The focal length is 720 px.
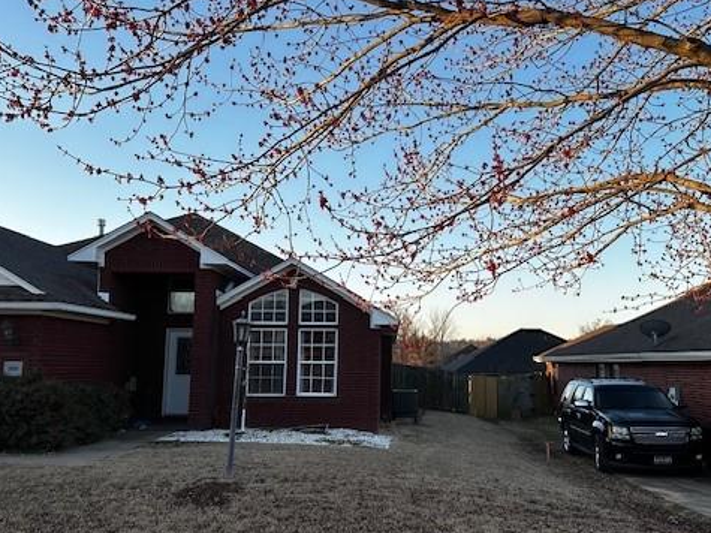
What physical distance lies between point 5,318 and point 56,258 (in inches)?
217

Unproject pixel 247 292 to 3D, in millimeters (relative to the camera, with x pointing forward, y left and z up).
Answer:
(16673, 2492, -616)

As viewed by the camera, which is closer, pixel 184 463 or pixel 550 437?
pixel 184 463

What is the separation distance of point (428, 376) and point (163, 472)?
67.6 feet

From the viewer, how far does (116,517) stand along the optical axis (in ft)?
24.2

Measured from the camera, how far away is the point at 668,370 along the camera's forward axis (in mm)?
17762

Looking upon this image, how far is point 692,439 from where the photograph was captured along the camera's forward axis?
42.9ft

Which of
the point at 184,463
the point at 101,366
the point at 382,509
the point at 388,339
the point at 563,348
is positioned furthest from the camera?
the point at 563,348

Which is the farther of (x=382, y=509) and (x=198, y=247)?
(x=198, y=247)

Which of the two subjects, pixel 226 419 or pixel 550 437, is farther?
pixel 550 437

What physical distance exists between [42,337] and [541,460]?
34.6ft

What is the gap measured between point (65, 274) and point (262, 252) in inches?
257

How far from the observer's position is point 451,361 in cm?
5093

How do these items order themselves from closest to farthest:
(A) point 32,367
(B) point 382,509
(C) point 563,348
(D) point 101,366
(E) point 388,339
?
1. (B) point 382,509
2. (A) point 32,367
3. (D) point 101,366
4. (E) point 388,339
5. (C) point 563,348

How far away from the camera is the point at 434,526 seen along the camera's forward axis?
23.7 feet

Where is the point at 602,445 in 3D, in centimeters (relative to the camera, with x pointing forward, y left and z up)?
(1359, -478, -346)

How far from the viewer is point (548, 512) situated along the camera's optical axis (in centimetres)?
817

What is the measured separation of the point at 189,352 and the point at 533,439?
33.6 ft

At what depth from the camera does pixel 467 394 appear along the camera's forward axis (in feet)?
96.6

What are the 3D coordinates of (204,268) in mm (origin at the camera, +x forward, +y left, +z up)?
(16415, 3431, -62)

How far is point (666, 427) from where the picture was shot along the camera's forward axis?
43.0 feet

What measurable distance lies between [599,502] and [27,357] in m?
10.6

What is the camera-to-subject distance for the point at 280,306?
16712 millimetres
